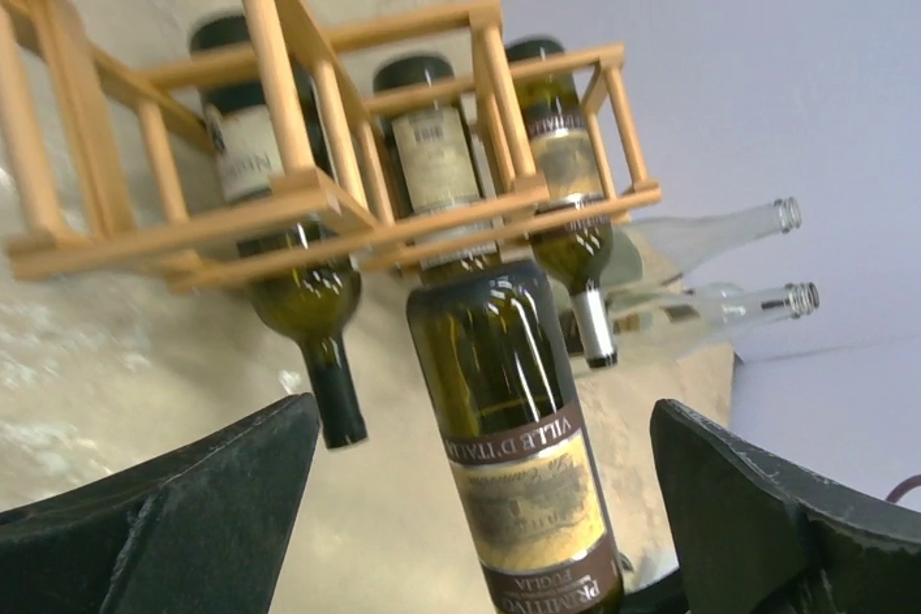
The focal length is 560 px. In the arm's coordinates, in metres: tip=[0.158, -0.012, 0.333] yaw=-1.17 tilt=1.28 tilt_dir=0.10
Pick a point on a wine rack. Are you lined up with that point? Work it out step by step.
Wine rack: at (34, 25)
Spot straight below the gripper: (140, 458)
Offset right in the picture ≈ -0.109 m
Offset up in the picture ≈ 0.166 m
Picture right, in the arm's axes = (cos(yaw), sin(yaw)) = (cos(-1.17), sin(-1.17)) = (0.390, -0.921)
Picture up, in the arm's axes = (-sin(yaw), cos(yaw)) = (0.921, 0.390)
Move = offset right * picture right + offset up * picture up = -0.109 * (0.390, -0.921) + 0.166 * (0.921, 0.390) = (0.110, 0.165) m
New position = tip + move = (0.158, -0.012) + (0.110, 0.165) = (0.268, 0.153) m
Distance to move = sqrt(0.110^2 + 0.165^2) = 0.198 m
Lined up (within 0.02 m)? 0.198 >= 0.02, so no
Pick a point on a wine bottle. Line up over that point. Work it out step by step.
Wine bottle: at (571, 248)
Spot straight below the gripper: (140, 458)
Offset right in the picture ≈ 0.253 m
Offset up in the picture ≈ 0.184 m
Picture right, in the arm's axes = (cos(yaw), sin(yaw)) = (cos(-1.17), sin(-1.17)) = (0.390, -0.921)
Picture up, in the arm's axes = (-sin(yaw), cos(yaw)) = (0.921, 0.390)
Move = offset right * picture right + offset up * picture up = 0.253 * (0.390, -0.921) + 0.184 * (0.921, 0.390) = (0.268, -0.161) m
New position = tip + move = (0.158, -0.012) + (0.268, -0.161) = (0.426, -0.173) m
Distance to move = sqrt(0.268^2 + (-0.161)^2) = 0.313 m
Lined up already (within 0.02 m)? 0.313 >= 0.02, so no
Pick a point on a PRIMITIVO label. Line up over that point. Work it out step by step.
PRIMITIVO label: at (525, 476)
Spot straight below the gripper: (140, 458)
Offset right in the picture ≈ 0.101 m
Offset up in the picture ≈ -0.012 m
Picture right, in the arm's axes = (cos(yaw), sin(yaw)) = (cos(-1.17), sin(-1.17)) = (0.390, -0.921)
Picture up, in the arm's axes = (-sin(yaw), cos(yaw)) = (0.921, 0.390)
Move = offset right * picture right + offset up * picture up = 0.101 * (0.390, -0.921) + (-0.012) * (0.921, 0.390) = (0.028, -0.098) m
New position = tip + move = (0.158, -0.012) + (0.028, -0.098) = (0.186, -0.110) m
Distance to move = sqrt(0.028^2 + (-0.098)^2) = 0.102 m
Lined up already (within 0.02 m)? 0.102 >= 0.02, so no
